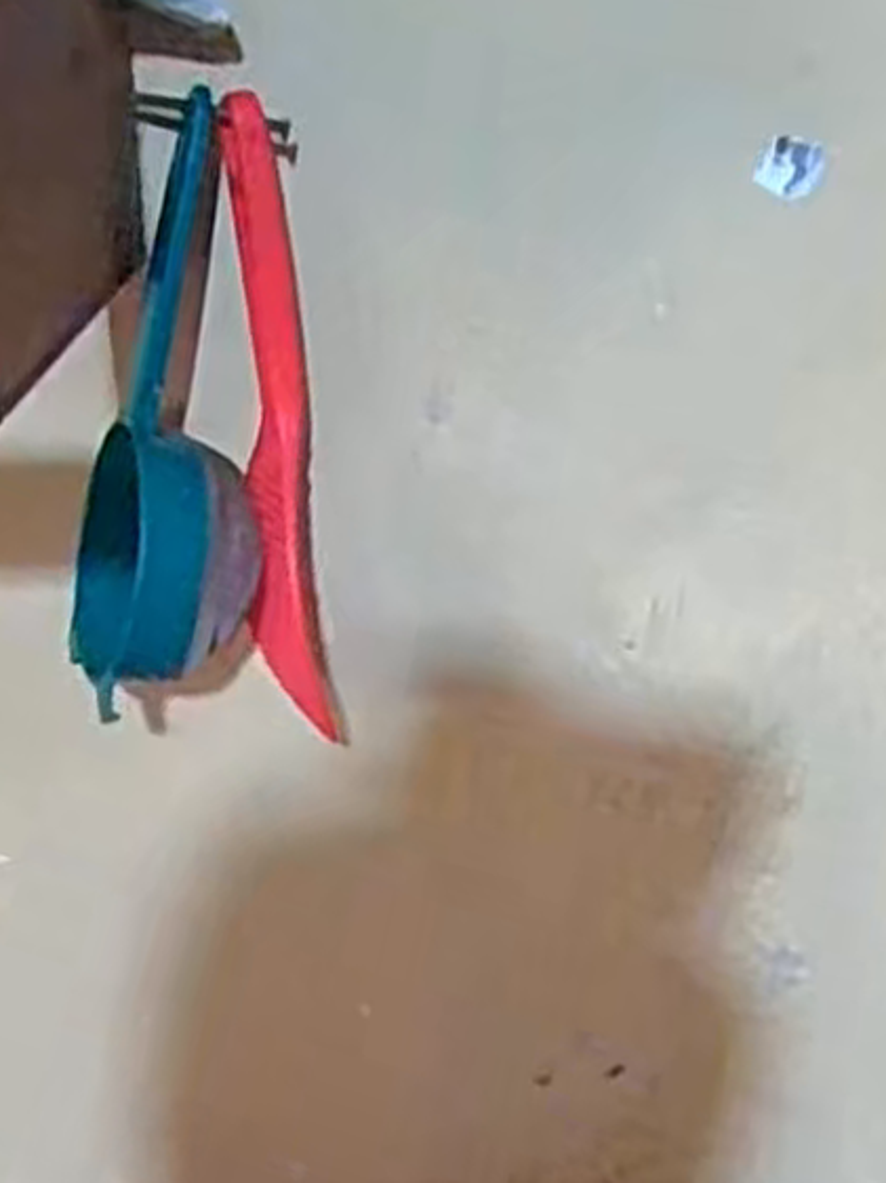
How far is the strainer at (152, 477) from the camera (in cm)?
47.8
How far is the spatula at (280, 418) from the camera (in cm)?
51.0
